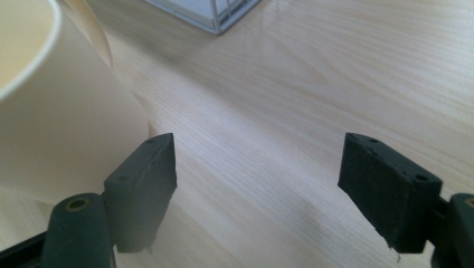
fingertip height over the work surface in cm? I'd estimate 4.4 centimeters.
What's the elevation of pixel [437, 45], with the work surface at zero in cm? Its height is 0.0 centimeters.
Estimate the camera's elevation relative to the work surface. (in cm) The camera is at 14.7 centimeters.
